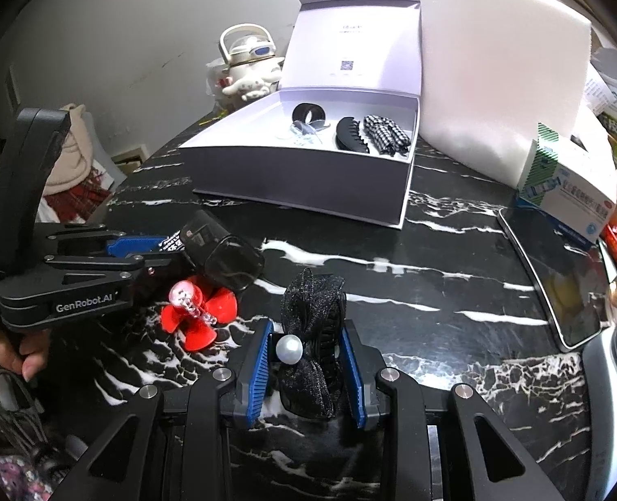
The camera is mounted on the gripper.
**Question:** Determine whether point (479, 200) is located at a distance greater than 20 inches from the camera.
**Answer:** No

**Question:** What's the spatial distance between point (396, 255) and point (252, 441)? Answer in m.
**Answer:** Around 0.149 meters

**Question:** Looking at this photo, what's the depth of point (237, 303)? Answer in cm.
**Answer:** Around 15.7 centimeters

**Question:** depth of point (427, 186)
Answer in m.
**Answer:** Around 0.226 meters

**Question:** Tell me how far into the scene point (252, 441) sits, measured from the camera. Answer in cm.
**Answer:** Around 9.8 centimeters

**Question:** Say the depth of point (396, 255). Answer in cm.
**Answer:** Around 17.1 centimeters

